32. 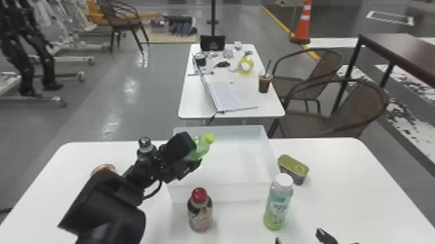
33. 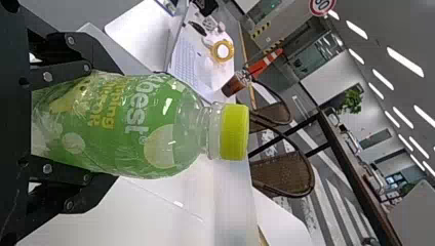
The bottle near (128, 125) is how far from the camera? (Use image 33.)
0.11 m
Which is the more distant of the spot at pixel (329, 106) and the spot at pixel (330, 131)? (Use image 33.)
the spot at pixel (329, 106)
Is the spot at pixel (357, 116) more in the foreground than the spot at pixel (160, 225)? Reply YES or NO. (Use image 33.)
NO
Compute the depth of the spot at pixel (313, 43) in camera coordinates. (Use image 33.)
7.73 m
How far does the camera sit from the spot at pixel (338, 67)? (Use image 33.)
7.33 m
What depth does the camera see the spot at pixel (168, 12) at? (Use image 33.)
1.09 m
